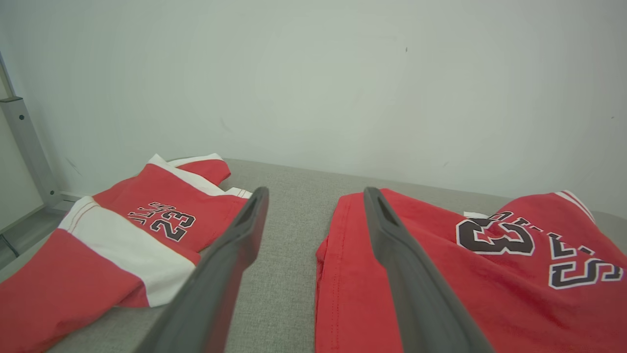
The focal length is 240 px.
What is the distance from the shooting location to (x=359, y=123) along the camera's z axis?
56.6 centimetres

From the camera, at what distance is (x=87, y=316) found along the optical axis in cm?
15.2

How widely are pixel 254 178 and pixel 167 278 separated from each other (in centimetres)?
21.2

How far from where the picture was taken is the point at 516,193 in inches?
24.70

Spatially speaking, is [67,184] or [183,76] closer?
[183,76]

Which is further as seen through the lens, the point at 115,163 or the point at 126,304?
the point at 115,163

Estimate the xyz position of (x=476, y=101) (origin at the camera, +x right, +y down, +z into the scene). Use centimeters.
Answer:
(37.4, -15.3, 53.5)

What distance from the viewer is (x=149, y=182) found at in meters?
0.271

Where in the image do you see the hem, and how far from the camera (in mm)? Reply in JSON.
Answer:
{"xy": [333, 258], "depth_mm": 225}

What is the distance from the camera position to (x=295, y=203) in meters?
0.325

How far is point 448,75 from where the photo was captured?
1.691ft

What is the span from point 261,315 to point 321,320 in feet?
0.160

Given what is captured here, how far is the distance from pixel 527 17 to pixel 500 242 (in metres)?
0.515

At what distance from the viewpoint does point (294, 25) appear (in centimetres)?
48.8

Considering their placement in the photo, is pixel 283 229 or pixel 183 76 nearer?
pixel 283 229

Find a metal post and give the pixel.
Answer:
(24,142)

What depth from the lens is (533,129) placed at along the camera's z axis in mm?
556

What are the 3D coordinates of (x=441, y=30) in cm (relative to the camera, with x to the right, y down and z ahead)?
(26.4, -28.4, 47.9)

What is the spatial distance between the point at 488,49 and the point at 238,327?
64.8 cm
